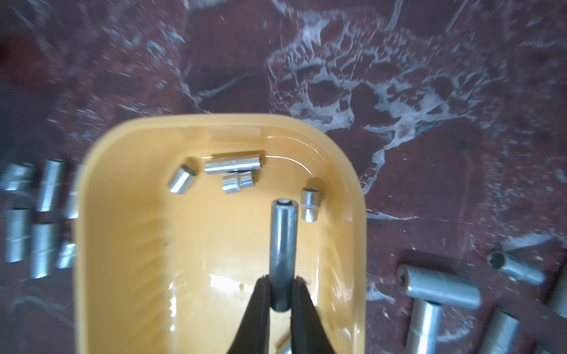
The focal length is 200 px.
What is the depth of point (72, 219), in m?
0.196
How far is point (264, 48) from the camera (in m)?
0.167
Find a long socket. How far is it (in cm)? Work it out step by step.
Position in the image: (284, 207)
Endpoints: (269, 254), (295, 256)
Apparent span = √((295 − 269)² + (256 − 254)²) = 26 px
True span ≈ 1.1 cm
Distance from the camera = focal length × true span / apparent span = 200 × 1.1 / 26 = 8.5 cm
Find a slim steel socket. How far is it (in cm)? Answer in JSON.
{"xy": [432, 285], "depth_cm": 14.0}
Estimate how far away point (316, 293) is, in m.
0.163
